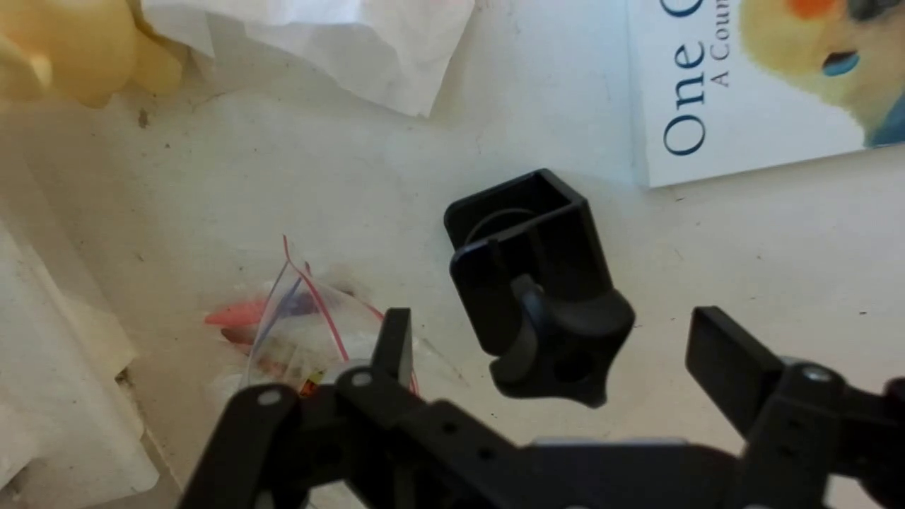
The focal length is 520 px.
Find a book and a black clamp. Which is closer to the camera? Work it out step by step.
Book: pixel (768, 76), depth ≈ 22.0 cm
Black clamp: pixel (551, 315), depth ≈ 13.5 cm
Compare the depths: 13.5 < 22.0
Closer: black clamp
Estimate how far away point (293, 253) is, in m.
0.251
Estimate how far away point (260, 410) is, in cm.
10.3
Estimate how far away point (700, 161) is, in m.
0.232
